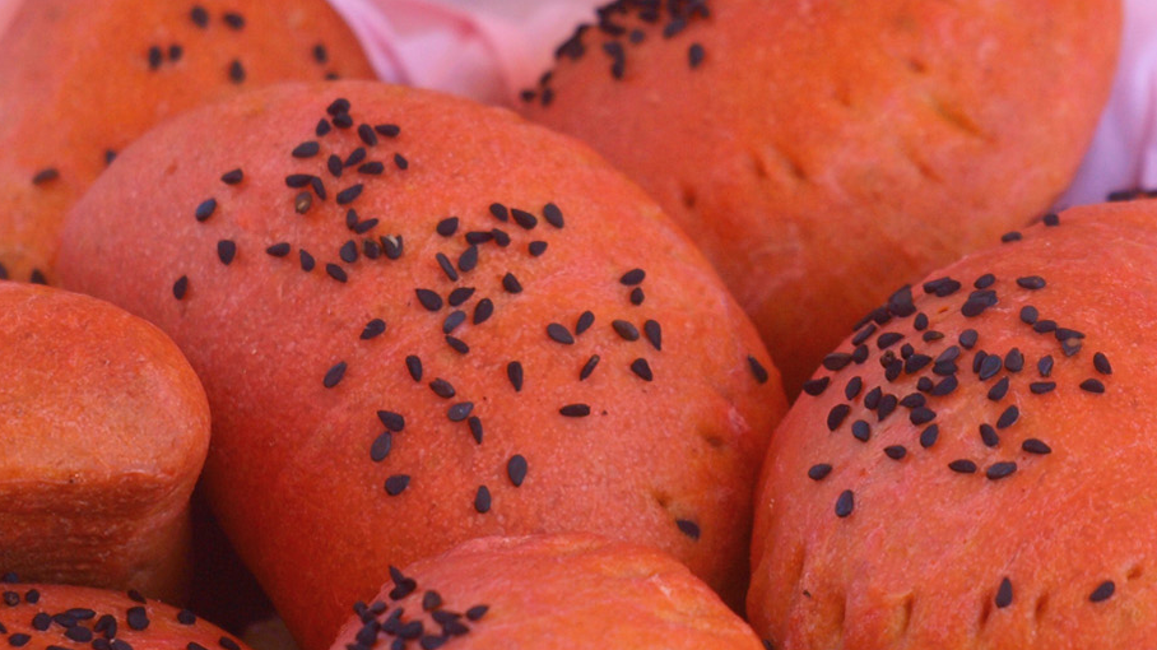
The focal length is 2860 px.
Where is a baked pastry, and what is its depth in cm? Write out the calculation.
Location: (431, 340)
Opposite edges: (82, 205), (754, 463)
Size in the image = √((754 − 82)² + (463 − 205)²) = 720 px
Actual size ≈ 9.0 cm
Depth = focal length × actual size ÷ size in the image = 2860 × 9.0 ÷ 720 = 35.8 cm
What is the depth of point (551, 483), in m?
0.346
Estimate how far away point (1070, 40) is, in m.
0.411
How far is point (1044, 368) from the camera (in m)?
0.337
